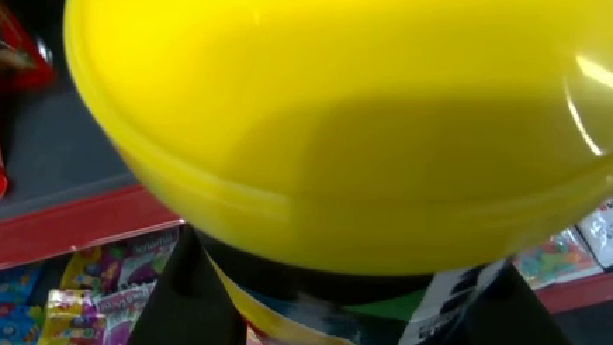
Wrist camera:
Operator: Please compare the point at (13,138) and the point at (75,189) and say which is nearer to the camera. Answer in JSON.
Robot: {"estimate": "point at (75,189)"}
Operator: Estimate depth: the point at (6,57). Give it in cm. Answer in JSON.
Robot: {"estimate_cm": 43.6}
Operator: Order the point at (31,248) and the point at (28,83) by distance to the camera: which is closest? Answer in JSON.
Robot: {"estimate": "point at (31,248)"}
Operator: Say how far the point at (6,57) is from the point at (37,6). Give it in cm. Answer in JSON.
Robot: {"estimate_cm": 6.5}
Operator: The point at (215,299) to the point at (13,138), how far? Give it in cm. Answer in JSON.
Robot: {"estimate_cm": 40.8}
